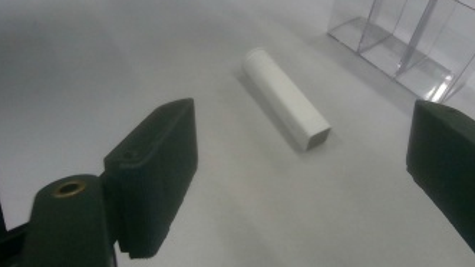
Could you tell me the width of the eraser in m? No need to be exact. 0.03
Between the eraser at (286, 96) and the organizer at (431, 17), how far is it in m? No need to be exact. 0.12
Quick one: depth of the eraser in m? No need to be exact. 0.22
